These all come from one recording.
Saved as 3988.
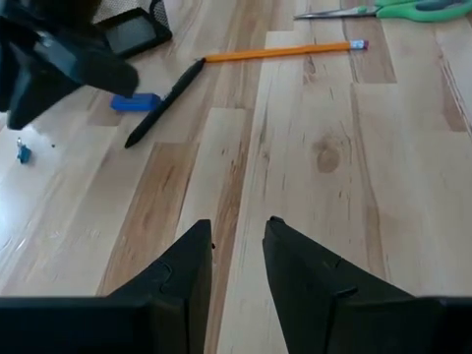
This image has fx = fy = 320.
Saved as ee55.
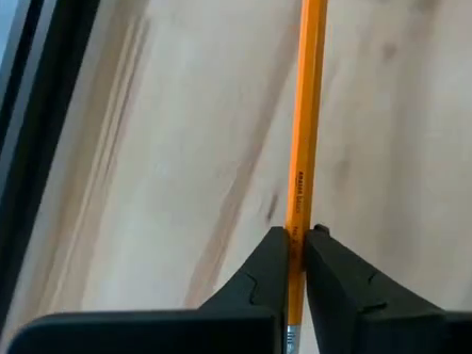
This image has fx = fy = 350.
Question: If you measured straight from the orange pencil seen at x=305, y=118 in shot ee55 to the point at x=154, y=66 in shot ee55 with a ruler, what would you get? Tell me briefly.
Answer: Straight line: 79 millimeters.

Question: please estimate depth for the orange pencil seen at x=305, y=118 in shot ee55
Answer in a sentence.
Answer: The depth is 94 millimeters.

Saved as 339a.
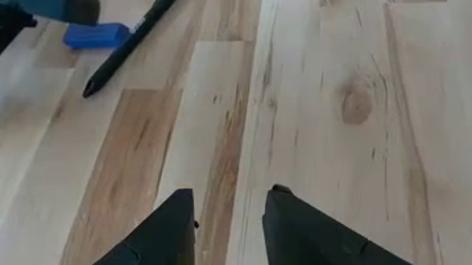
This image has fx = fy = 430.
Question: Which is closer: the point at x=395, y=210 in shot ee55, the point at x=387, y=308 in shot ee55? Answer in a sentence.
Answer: The point at x=387, y=308 in shot ee55 sits closer.

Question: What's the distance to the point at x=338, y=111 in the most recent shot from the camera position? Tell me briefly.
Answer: 259 millimeters from the camera.

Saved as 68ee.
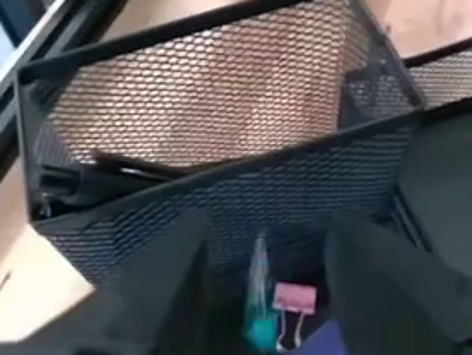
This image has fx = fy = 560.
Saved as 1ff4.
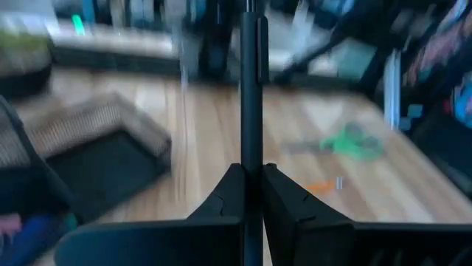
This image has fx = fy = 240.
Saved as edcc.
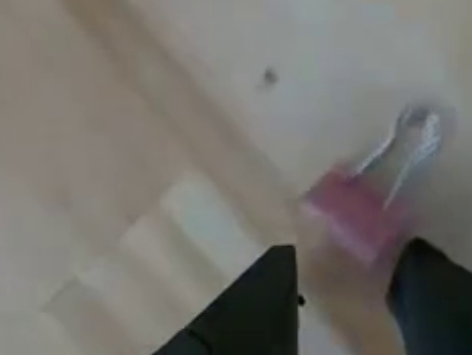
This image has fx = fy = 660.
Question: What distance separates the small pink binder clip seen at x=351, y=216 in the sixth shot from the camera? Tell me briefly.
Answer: Roughly 101 millimeters from the viewpoint.

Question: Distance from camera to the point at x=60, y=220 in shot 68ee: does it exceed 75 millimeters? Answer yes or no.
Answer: Yes

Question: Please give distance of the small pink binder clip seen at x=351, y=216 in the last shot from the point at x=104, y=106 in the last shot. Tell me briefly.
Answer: Straight line: 48 millimeters.

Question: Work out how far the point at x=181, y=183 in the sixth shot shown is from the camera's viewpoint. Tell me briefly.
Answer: About 112 millimeters.

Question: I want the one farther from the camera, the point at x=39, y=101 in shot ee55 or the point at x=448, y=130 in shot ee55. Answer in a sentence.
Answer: That's the point at x=39, y=101 in shot ee55.

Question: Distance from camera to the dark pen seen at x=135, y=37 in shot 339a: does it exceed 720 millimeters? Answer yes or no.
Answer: No

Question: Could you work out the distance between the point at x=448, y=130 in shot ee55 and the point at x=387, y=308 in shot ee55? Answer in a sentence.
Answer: It's about 79 millimeters.

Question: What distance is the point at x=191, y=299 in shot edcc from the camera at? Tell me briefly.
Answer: Maybe 111 millimeters.

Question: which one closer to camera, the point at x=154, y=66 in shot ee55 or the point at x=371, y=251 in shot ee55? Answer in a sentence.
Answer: The point at x=371, y=251 in shot ee55 is the nearer one.

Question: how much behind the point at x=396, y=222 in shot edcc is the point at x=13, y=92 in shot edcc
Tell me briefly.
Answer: 24 millimeters more distance.

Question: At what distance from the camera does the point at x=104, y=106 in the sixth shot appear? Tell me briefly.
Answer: Roughly 118 millimeters from the viewpoint.

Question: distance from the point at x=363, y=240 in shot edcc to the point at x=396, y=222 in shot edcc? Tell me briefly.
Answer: Roughly 6 millimeters.

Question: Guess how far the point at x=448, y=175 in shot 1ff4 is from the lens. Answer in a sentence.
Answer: It's 387 millimeters away.

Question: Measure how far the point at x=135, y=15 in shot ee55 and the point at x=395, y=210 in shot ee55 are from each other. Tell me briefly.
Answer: 130 millimeters or so.

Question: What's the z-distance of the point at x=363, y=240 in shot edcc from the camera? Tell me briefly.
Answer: Somewhere near 100 millimeters.

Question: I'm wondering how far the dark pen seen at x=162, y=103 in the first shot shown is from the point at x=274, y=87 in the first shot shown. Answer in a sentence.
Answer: My estimate is 111 millimeters.

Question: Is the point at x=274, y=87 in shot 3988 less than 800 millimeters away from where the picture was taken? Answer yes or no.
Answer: Yes

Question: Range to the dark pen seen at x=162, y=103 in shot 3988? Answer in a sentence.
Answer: The camera is 310 millimeters from the dark pen seen at x=162, y=103 in shot 3988.

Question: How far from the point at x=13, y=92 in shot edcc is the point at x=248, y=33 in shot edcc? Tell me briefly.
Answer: Estimated: 46 millimeters.

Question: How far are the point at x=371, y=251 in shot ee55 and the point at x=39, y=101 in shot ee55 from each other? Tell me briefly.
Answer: ~150 millimeters

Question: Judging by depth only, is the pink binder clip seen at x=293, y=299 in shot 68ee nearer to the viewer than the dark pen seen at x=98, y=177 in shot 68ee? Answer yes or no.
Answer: No

